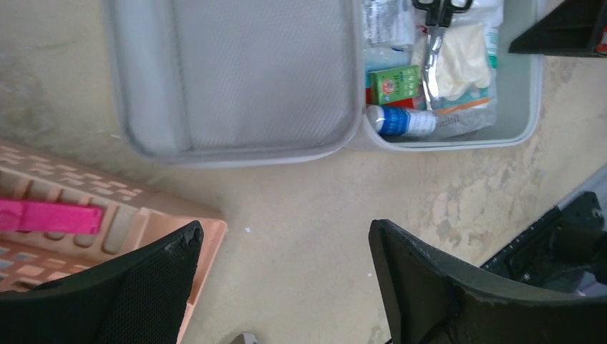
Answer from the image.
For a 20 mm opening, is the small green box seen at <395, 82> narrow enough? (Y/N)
N
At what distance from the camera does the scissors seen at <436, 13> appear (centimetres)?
roughly 32.4 cm
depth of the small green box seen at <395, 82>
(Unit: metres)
roughly 0.330 m
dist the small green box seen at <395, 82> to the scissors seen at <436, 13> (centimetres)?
roughly 8.4 cm
